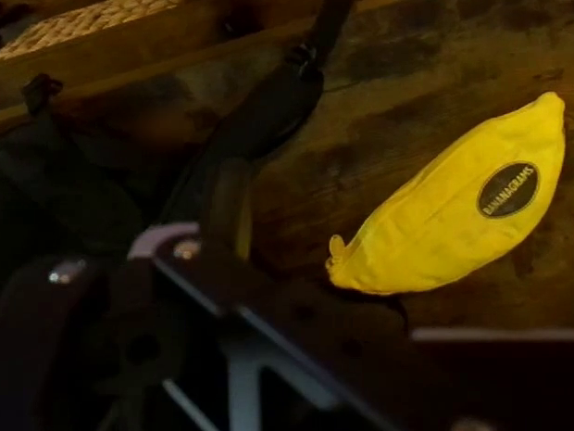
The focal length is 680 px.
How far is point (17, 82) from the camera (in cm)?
85.4
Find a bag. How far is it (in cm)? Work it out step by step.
Location: (467, 209)
Opposite edges: (360, 290), (563, 133)
Apparent size = sqrt((563 - 360)^2 + (290 - 133)^2) = 257 px
Real size ≈ 19.1 cm
Depth = focal length * real size / apparent size = 680 * 19.1 / 257 = 50.5 cm
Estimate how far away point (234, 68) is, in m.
0.493
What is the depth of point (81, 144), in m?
0.475
